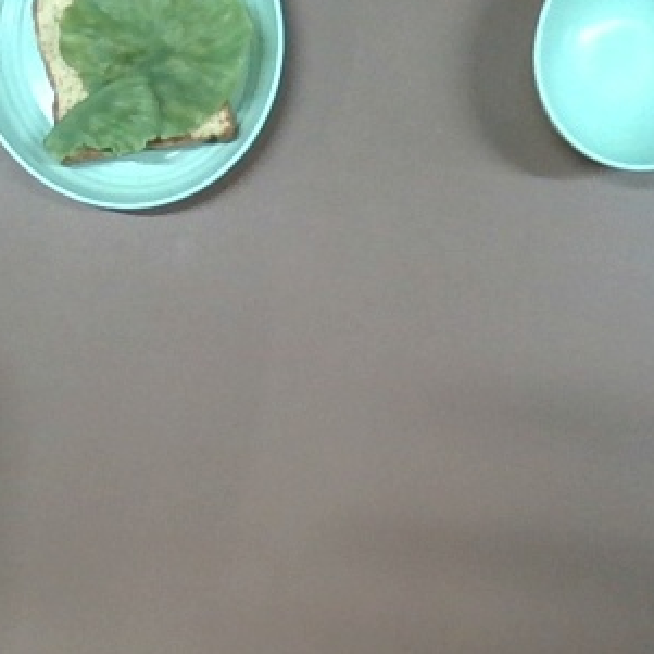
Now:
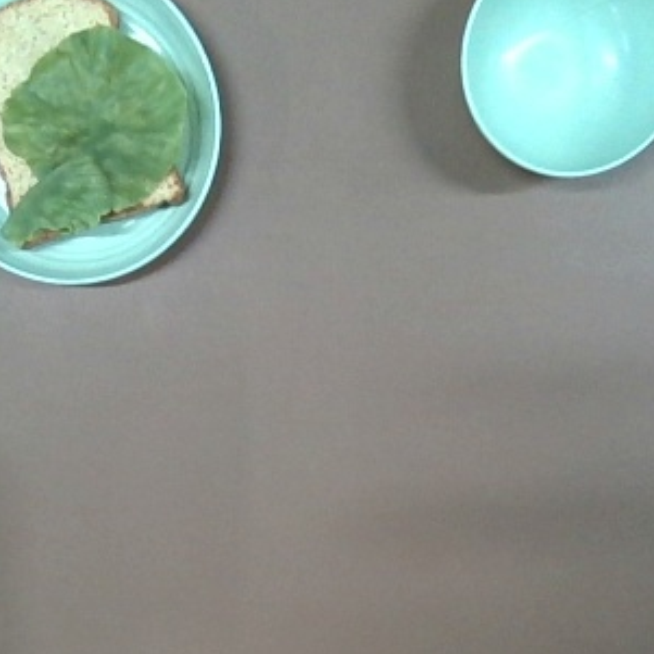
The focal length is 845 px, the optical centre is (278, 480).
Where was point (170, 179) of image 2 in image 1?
[222, 114]
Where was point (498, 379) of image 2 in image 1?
[522, 366]
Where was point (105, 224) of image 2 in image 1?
[149, 151]
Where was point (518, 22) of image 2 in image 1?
[598, 3]
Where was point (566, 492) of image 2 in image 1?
[571, 489]
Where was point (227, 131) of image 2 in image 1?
[286, 73]
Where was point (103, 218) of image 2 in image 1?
[148, 144]
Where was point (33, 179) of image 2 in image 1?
[83, 93]
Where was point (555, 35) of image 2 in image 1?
[634, 23]
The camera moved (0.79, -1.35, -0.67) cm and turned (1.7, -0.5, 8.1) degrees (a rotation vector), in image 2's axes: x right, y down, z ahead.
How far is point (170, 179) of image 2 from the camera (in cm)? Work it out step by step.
Match in image 1: (222, 114)
Lens distortion: small
Corrected for the turn = (222, 114) rotated by (-1.7, 0.5, -8.1) degrees = (181, 154)
Shift in y = 154 - 179 = -25 px
Pixels from centre = 154 - 480 = -326 px
Depth = (focal length · move down - pixels from centre · move ahead) / shift = (845 · (-1.35) - (-326) · (-0.67)) / (-25) = (-1140.75 - 218.42) / (-25) = -1359.17 / (-25) = 54.4 cm
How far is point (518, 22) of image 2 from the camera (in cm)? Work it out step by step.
Match in image 1: (598, 3)
Lens distortion: small
Corrected for the turn = (598, 3) rotated by (-1.7, 0.5, -8.1) degrees = (533, -6)
Shift in y = -6 - 22 = -28 px
Pixels from centre = -6 - 480 = -486 px
Depth = (focal length · move down - pixels from centre · move ahead) / shift = (845 · (-1.35) - (-486) · (-0.67)) / (-28) = (-1140.75 - 325.62) / (-28) = -1466.37 / (-28) = 52.4 cm
